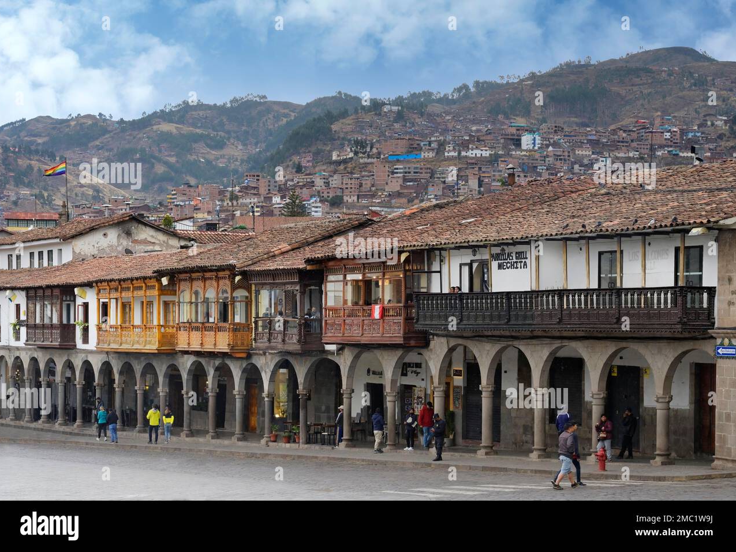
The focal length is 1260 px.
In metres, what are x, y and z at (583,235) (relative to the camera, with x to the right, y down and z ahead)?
(5.51, -1.02, 32.26)

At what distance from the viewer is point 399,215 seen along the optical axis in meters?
44.6

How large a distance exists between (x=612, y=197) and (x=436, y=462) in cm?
899

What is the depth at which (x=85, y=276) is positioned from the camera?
56892 millimetres

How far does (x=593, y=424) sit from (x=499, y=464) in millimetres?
2630

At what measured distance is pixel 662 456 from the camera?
30.4 m

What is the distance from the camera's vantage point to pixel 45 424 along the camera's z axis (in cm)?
5801

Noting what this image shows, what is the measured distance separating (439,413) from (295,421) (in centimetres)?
1181

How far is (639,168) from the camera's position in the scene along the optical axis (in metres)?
43.8

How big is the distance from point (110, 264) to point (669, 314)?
3418cm

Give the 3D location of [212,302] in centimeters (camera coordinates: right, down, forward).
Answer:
(-584, 101, 4752)

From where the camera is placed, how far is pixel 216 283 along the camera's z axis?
154 feet

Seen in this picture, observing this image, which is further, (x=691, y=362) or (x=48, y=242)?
(x=48, y=242)

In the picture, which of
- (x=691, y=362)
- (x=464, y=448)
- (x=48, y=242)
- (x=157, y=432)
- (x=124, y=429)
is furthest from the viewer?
(x=48, y=242)

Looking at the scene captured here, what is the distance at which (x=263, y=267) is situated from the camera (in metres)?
43.2

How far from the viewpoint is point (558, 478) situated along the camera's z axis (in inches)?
983

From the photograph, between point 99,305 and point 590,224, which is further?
point 99,305

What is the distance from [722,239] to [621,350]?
5.37 metres

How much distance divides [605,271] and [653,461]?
518cm

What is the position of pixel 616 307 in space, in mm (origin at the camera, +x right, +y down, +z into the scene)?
(6033, 765, 30726)

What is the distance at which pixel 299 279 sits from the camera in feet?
138
